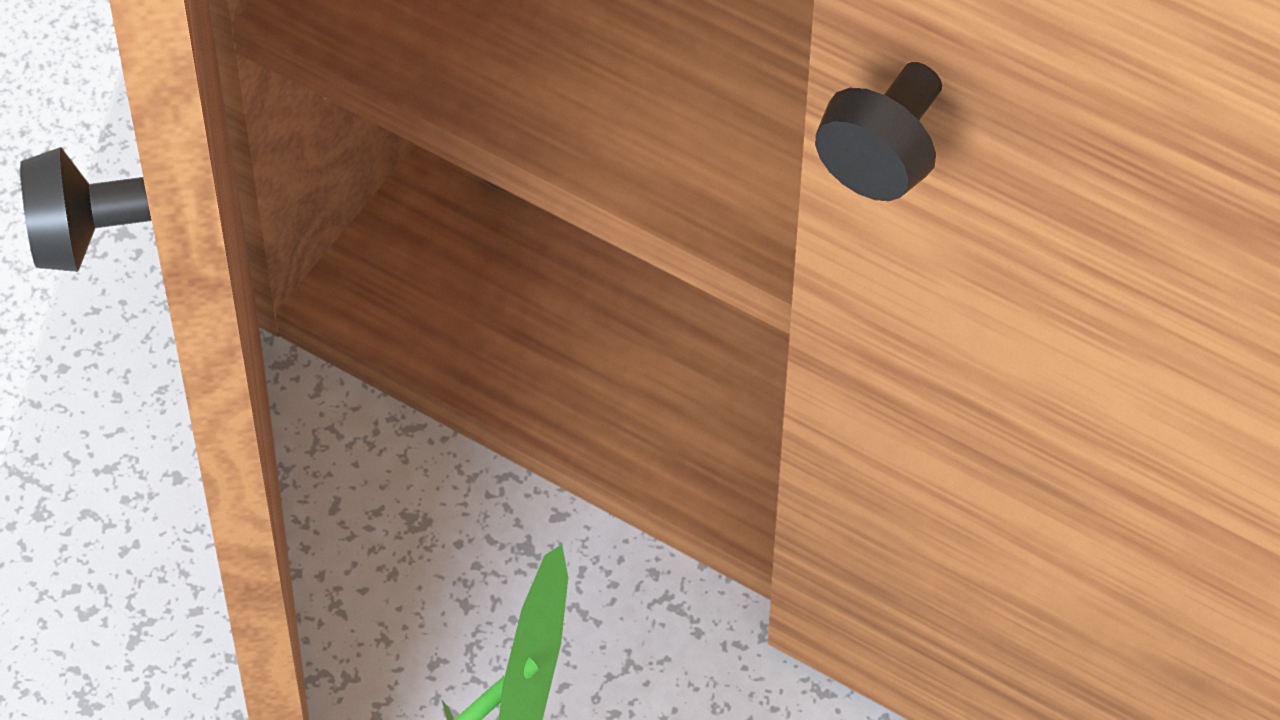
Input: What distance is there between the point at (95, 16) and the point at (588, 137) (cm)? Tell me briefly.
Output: roughly 133 cm
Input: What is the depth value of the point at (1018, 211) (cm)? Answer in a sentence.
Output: It's about 77 cm away.
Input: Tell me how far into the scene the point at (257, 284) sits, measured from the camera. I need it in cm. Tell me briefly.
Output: Roughly 105 cm from the viewpoint.
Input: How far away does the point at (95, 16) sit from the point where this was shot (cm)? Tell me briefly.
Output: Close to 219 cm.
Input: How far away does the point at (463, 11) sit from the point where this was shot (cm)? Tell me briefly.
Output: 94 cm.
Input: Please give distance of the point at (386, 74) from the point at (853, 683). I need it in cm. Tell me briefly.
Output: Just about 23 cm.
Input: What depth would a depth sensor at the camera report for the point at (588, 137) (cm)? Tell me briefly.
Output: Around 92 cm.
